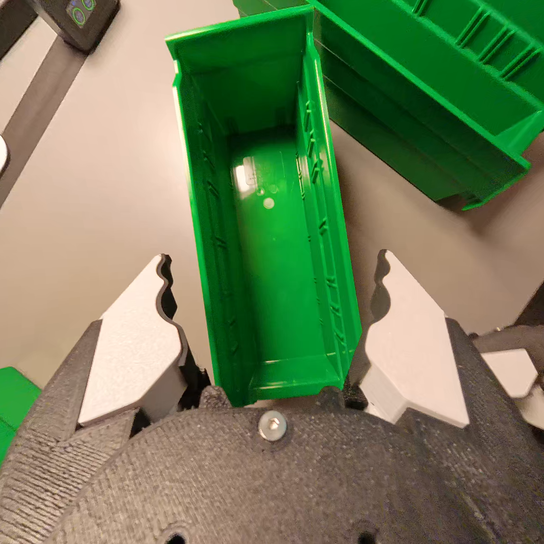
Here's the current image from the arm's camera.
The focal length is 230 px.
Prompt: At what distance from the camera does the spot at (73, 212) appear?
Response: 27 centimetres

Prompt: Is the spot at (246, 4) more in the foreground than the spot at (41, 270)? Write 1 for yes and 0 for no.
Response: 1

Prompt: What distance is the spot at (357, 17) from the camera at?
Response: 22 centimetres

Prompt: distance from camera to the spot at (390, 374)?
Response: 6 centimetres

Prompt: distance camera the spot at (336, 308)
Response: 17 centimetres

Prompt: Depth reading at the spot at (67, 294)?
Response: 27 centimetres

Prompt: What distance is there between the spot at (41, 270) and the spot at (336, 308)?
Response: 35 centimetres

Prompt: Say how far the spot at (246, 4) is from the spot at (357, 17).
Response: 11 centimetres

